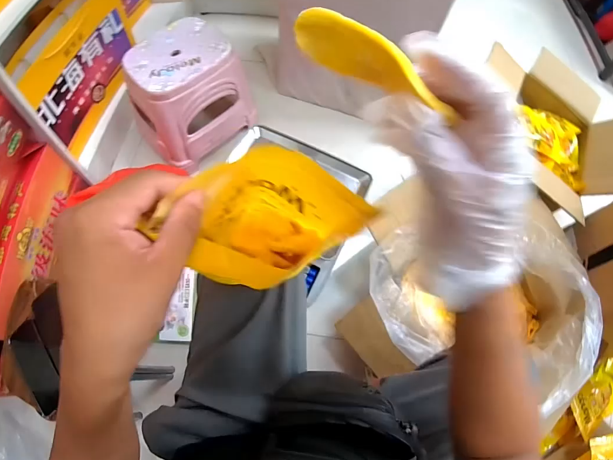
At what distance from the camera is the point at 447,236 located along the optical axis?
186mm

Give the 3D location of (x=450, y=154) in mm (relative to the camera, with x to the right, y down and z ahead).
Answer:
(69, -38, 166)

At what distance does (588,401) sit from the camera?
0.70 m

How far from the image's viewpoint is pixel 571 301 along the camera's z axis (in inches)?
27.00

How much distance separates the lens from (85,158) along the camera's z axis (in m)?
0.80

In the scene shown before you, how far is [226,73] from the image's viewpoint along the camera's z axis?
2.524 ft

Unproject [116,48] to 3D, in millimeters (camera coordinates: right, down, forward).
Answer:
(-527, -513, 810)

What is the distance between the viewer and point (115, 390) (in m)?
0.17

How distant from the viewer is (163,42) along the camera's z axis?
2.429ft

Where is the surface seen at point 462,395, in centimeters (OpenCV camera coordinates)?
(12.3, 13.0, 24.8)

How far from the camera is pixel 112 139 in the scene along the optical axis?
0.91 m

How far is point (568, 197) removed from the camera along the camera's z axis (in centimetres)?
73.6
